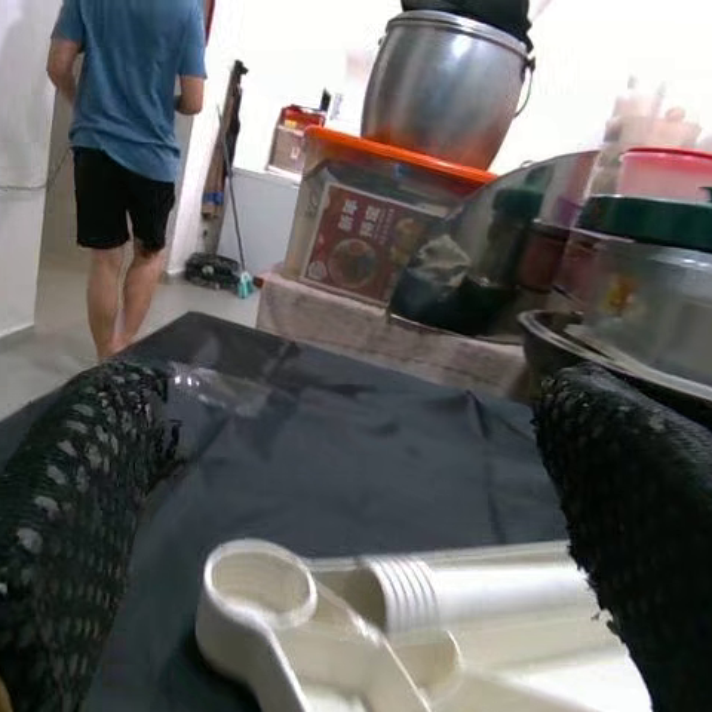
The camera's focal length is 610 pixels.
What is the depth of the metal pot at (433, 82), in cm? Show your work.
Physical size ~ 26.9 cm
Opposite edges: (375, 66), (516, 107)
Size in the image = sqrt((516 - 375)**2 + (107 - 66)**2) = 147 px
Distance from the camera = focal length * physical size / size in the image = 610 * 26.9 / 147 = 111.6 cm
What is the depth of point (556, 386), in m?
0.096
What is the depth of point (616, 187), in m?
1.130
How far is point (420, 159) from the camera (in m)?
1.032
